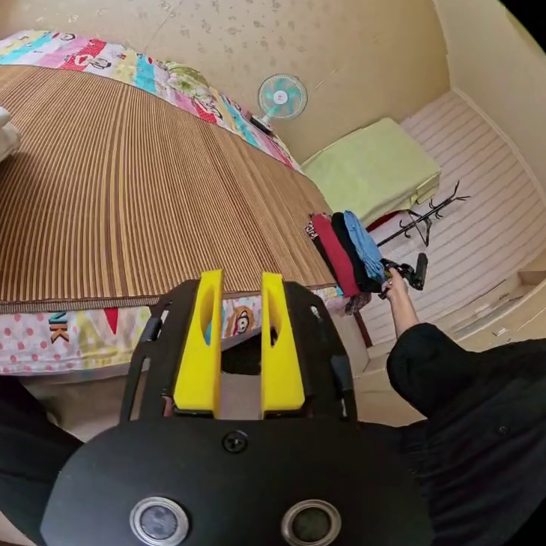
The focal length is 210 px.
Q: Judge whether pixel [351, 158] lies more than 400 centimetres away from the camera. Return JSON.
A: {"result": false}
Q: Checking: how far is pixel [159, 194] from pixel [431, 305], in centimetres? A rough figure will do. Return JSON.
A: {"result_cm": 306}
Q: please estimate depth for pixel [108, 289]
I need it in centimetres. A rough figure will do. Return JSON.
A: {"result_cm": 26}
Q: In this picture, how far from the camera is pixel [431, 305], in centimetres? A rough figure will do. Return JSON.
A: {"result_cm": 234}
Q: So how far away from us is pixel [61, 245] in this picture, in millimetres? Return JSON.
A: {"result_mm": 222}
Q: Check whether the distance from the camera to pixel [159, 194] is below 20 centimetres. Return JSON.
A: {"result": false}
